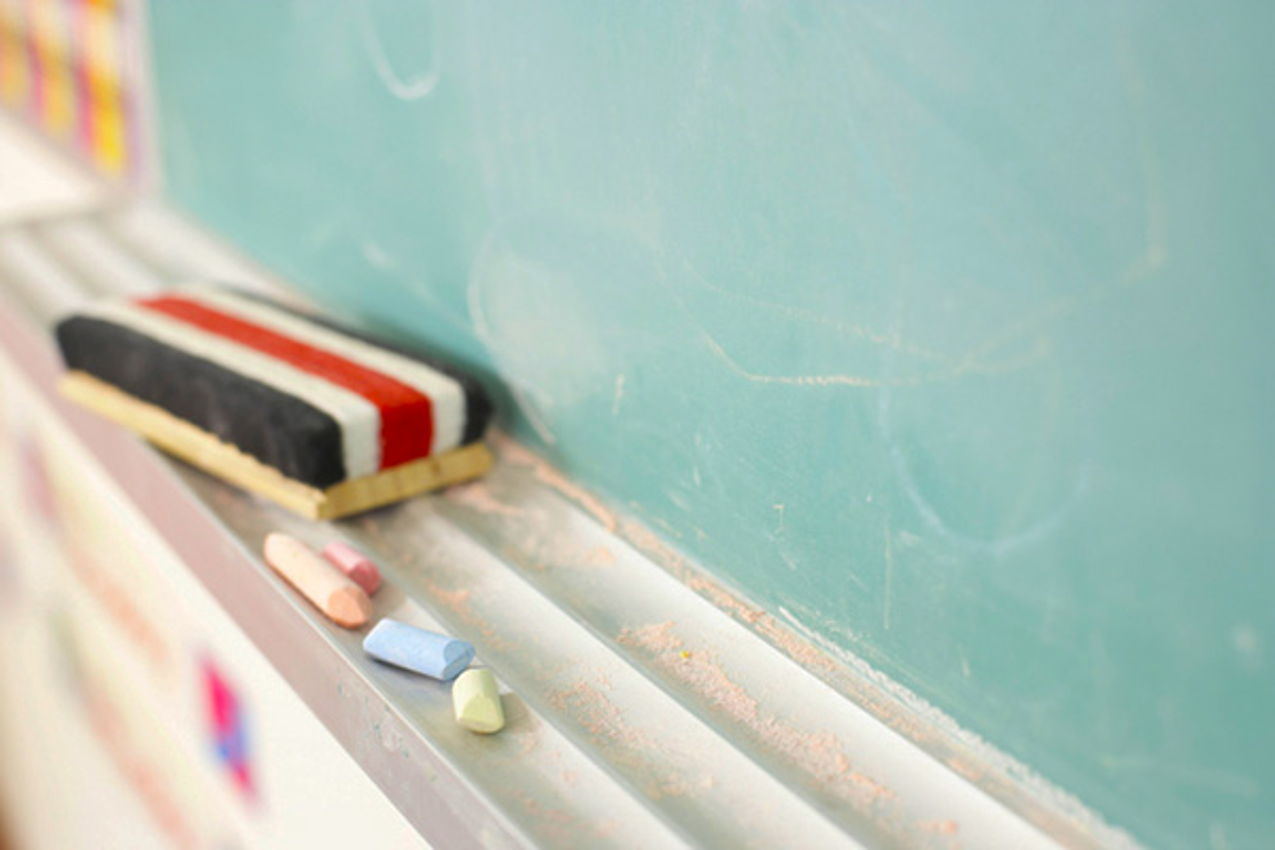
Looking at this photo, what's the depth of the blue chalk stick located at (417,649)? (in inches) Roughly is fine.
Answer:
14
